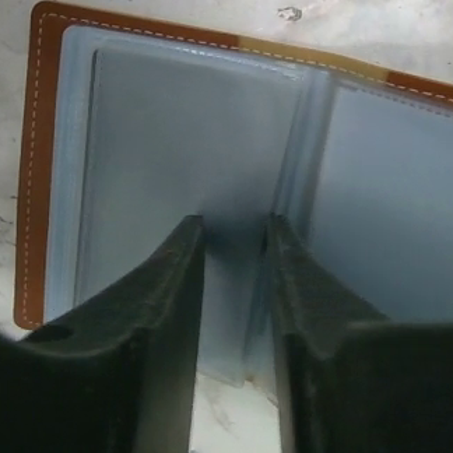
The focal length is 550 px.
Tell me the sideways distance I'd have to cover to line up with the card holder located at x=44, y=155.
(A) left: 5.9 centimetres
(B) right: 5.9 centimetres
A

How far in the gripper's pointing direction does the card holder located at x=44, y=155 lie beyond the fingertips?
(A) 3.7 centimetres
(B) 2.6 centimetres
B

